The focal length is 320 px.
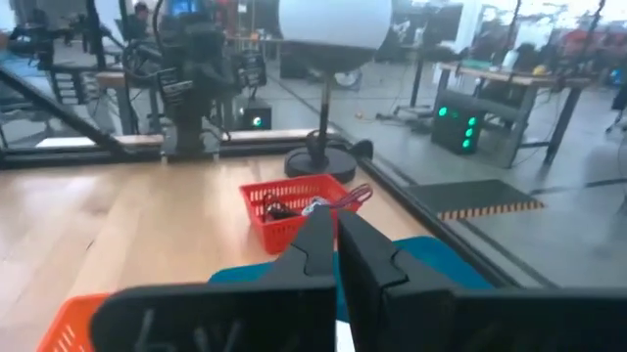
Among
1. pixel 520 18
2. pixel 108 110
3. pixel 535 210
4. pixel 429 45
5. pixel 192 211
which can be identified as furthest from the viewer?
pixel 429 45

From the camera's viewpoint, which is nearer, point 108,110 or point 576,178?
point 108,110

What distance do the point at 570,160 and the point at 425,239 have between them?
13.380ft

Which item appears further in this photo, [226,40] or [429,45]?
[429,45]

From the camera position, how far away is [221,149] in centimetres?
72.5

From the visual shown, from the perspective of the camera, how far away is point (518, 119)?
3.089 meters

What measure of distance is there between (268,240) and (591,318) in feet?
1.294

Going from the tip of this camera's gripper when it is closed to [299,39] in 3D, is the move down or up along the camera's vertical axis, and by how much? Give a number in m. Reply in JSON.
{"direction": "up", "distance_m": 0.246}

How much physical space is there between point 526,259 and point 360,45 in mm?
1914

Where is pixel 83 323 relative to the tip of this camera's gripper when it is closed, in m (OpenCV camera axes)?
(-0.206, 0.109, 0.160)

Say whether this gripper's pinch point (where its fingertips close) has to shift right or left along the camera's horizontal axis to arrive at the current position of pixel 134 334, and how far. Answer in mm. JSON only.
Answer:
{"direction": "left", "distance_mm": 31}

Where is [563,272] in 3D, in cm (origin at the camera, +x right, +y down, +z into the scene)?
(141.4, 55.2, 177.3)

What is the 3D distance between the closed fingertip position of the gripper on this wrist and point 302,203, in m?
0.422

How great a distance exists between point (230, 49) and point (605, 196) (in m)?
3.422

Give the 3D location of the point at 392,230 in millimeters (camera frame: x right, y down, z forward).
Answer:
(123, 86, 492)

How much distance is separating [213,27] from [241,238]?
14.00 inches

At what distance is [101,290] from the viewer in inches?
13.77

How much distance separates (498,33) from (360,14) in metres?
3.654

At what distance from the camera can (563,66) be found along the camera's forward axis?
309.4cm

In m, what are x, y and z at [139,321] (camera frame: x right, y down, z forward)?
(-0.020, 0.017, 0.036)

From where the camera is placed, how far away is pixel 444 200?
246.2 cm

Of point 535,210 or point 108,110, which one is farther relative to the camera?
point 535,210

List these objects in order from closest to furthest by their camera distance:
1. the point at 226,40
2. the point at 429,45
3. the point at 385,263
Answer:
1. the point at 385,263
2. the point at 226,40
3. the point at 429,45

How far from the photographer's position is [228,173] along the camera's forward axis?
64.9 cm

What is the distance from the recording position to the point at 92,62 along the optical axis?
1837 millimetres

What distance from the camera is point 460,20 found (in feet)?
12.100

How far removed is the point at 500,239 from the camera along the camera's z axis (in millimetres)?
2033
